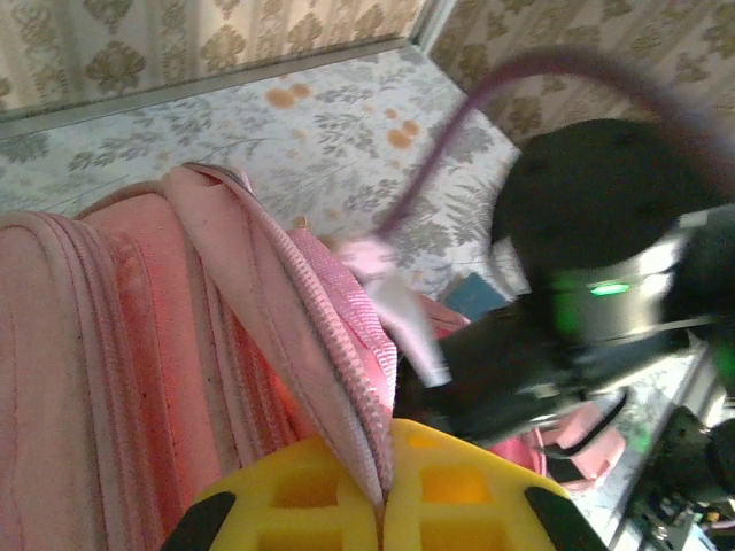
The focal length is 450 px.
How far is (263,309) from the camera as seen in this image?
7.8 centimetres

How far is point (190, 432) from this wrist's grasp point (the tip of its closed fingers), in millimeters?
42

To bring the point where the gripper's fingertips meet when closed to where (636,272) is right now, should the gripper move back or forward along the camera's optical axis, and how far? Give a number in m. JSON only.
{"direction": "forward", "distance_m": 0.031}

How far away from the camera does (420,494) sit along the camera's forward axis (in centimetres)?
6.7

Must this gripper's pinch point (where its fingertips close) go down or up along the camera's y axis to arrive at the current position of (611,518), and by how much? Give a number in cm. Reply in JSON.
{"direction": "down", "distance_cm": 23.3}

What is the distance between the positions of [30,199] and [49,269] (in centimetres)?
42.8

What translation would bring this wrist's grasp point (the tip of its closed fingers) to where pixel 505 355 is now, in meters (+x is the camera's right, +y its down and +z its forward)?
(0.056, 0.000, 0.099)

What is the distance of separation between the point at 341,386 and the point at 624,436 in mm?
604

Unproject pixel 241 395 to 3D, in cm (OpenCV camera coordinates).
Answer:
(-2.7, 2.5, 9.3)

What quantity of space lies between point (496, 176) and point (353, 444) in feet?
2.306

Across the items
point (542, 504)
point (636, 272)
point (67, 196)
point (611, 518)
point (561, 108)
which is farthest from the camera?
point (561, 108)

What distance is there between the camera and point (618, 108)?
2.266ft

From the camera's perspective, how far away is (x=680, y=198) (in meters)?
0.122

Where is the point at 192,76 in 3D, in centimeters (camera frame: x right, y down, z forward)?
(-24.2, -27.0, 60.0)

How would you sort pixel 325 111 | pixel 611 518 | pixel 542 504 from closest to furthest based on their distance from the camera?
pixel 542 504 → pixel 611 518 → pixel 325 111

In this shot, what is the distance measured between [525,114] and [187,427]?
0.838 meters

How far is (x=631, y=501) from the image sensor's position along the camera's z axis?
506mm

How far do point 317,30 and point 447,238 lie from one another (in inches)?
15.29

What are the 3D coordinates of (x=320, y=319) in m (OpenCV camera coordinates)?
(-0.008, 0.007, 0.074)

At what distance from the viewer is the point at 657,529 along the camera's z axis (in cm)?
48.9

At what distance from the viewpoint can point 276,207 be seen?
1.741 feet

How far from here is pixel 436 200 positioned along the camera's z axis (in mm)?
637

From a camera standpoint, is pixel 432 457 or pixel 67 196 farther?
pixel 67 196

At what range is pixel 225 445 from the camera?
95 mm

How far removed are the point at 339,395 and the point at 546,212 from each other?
0.323 ft

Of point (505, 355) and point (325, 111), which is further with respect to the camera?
point (325, 111)

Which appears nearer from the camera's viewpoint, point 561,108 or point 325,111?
point 325,111
